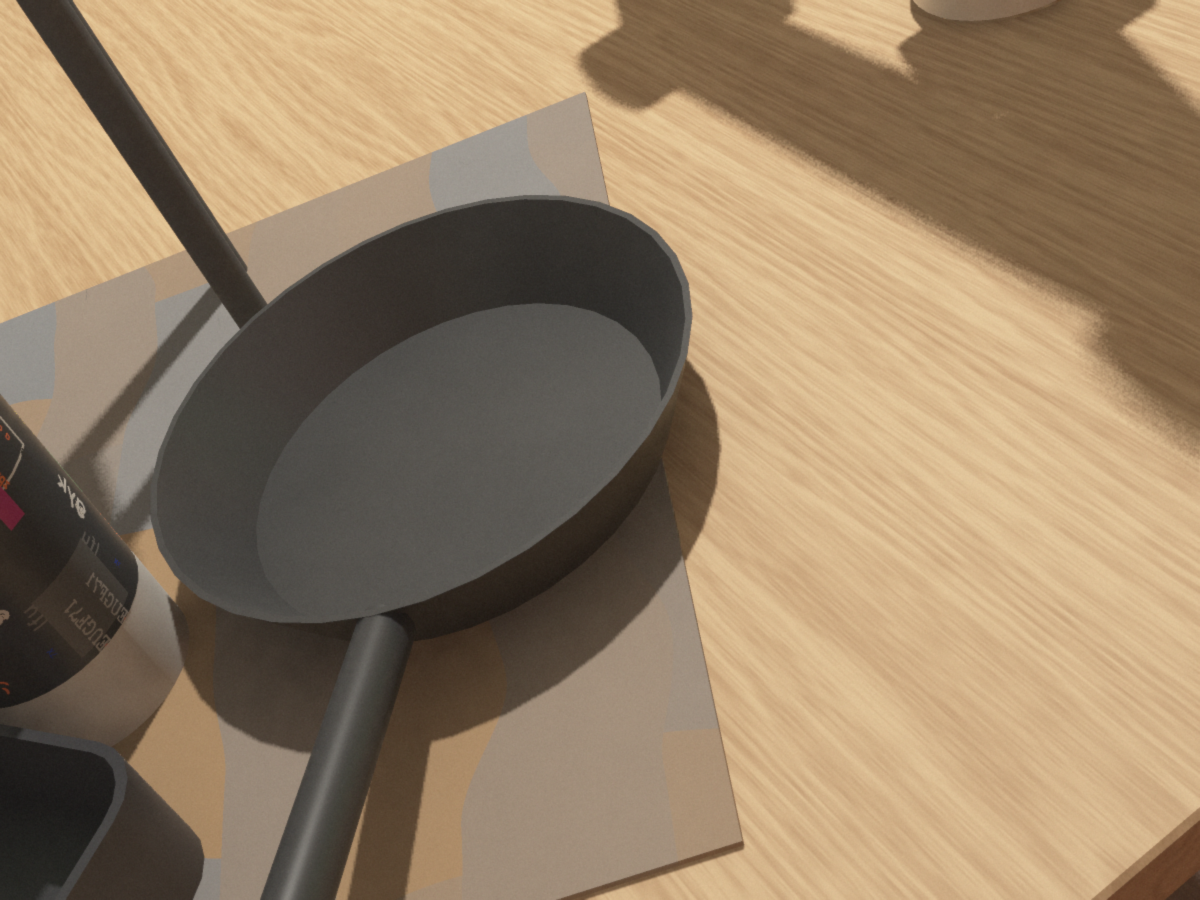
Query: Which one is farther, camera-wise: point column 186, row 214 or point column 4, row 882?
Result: point column 186, row 214
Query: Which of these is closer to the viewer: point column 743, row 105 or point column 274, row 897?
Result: point column 274, row 897
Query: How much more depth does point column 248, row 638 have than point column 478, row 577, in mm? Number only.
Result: 91
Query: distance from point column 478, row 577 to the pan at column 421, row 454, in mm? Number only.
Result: 137
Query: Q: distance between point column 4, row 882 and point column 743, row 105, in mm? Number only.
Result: 485
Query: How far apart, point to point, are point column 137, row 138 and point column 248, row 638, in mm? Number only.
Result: 231
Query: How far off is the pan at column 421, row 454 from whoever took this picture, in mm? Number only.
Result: 723
